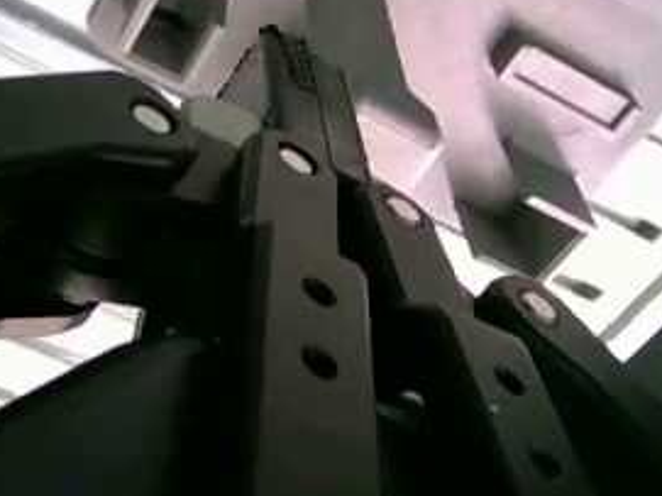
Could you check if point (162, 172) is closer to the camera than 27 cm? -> yep
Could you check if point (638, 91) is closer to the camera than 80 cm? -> yep
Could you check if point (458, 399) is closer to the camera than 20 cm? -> yep
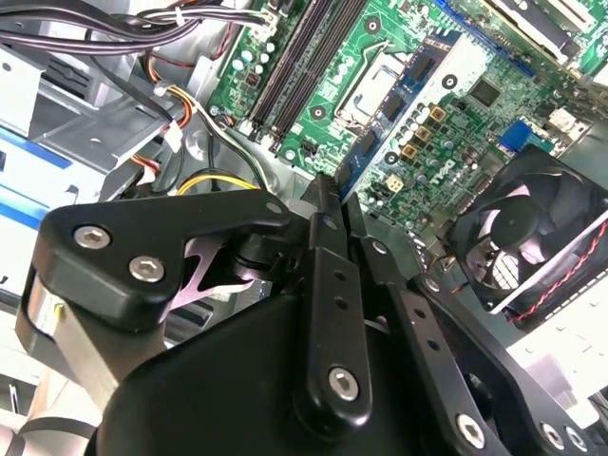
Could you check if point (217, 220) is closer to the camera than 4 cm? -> nope
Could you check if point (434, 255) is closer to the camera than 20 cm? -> nope
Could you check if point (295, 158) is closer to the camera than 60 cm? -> yep
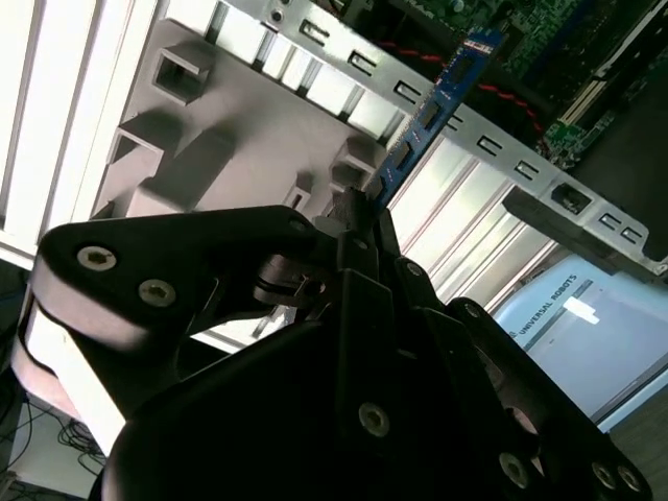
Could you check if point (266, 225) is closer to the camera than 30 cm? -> yep
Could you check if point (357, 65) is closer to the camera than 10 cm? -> nope
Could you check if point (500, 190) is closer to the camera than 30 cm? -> nope
